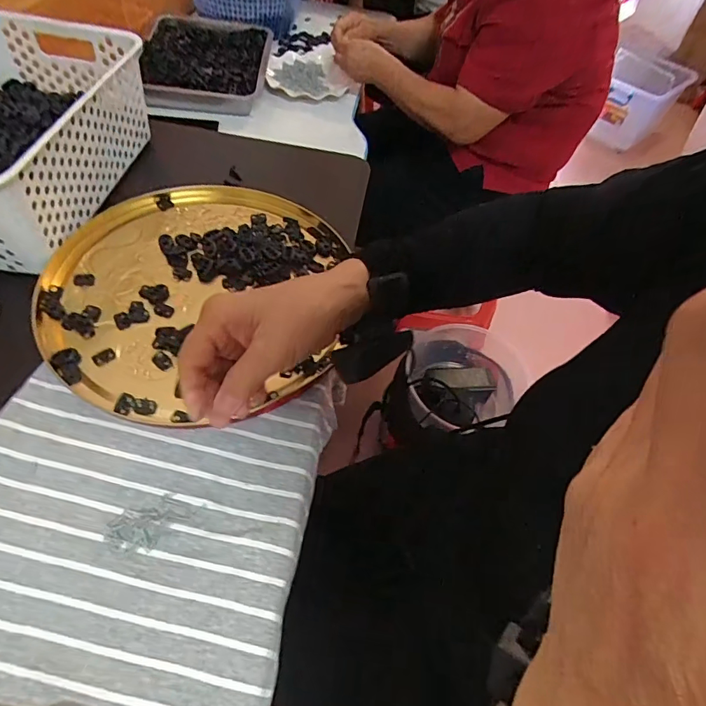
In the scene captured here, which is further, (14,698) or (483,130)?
(483,130)

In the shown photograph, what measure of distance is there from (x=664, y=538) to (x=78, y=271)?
499mm

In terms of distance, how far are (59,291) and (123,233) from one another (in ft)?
0.31

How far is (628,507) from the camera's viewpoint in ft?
0.30

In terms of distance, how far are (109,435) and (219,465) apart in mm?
93

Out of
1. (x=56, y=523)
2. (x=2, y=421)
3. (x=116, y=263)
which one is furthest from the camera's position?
(x=116, y=263)

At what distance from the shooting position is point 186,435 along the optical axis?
1.187 ft

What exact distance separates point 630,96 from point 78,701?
8.688 ft

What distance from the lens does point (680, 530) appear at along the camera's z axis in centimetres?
8.1

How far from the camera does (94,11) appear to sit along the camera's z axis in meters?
0.92

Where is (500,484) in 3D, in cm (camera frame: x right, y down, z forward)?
(16.4, 14.7, 50.4)

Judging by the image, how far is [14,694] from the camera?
0.26 m

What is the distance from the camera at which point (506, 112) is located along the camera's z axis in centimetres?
79.8

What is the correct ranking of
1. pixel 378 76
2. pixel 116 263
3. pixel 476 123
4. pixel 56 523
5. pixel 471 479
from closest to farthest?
pixel 56 523
pixel 116 263
pixel 471 479
pixel 476 123
pixel 378 76

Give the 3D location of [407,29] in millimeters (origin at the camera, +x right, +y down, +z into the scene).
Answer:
(120, -713, 994)

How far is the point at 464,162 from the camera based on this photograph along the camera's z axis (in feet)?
2.93

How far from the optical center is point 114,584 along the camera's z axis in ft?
0.97

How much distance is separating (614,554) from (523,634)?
0.358 ft

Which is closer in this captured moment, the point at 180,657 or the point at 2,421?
the point at 180,657

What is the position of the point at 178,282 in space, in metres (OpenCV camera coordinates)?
(-0.175, -0.070, 0.452)

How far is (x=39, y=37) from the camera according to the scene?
538mm

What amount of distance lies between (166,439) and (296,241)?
0.828 ft

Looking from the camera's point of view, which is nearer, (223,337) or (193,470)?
(223,337)
